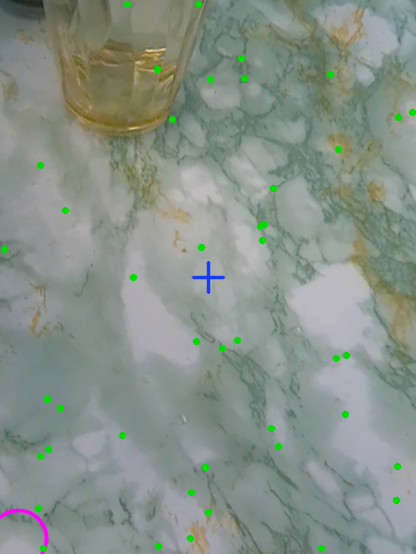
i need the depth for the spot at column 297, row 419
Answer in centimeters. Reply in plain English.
The spot at column 297, row 419 has a depth from the camera of 26.2 centimetres.
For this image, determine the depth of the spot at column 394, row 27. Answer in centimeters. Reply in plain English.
The distance from the camera to the spot at column 394, row 27 comes out to 39.6 centimetres.
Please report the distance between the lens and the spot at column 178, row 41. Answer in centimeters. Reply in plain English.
Relative to the camera, the spot at column 178, row 41 sits at a depth of 27.3 centimetres.
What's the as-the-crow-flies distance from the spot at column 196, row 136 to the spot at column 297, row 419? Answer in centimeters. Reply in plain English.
The direct distance between the spot at column 196, row 136 and the spot at column 297, row 419 works out to 16.5 centimetres.
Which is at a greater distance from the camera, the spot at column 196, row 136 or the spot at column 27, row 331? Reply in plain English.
Ranking the spot at column 196, row 136 and the spot at column 27, row 331 by depth, the farther comes out as the spot at column 196, row 136.
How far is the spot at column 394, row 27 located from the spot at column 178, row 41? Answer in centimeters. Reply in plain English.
Measured in 3D, the distance from the spot at column 394, row 27 to the spot at column 178, row 41 is 17.7 centimetres.
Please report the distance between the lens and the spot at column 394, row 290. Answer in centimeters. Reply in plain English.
In this image, the depth of the spot at column 394, row 290 is roughly 30.5 centimetres.
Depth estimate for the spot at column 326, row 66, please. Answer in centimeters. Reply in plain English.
Looking through the camera, the spot at column 326, row 66 is about 37.1 centimetres away.
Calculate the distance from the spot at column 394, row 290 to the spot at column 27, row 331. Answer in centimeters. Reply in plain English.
The distance of the spot at column 394, row 290 from the spot at column 27, row 331 is about 17.7 centimetres.
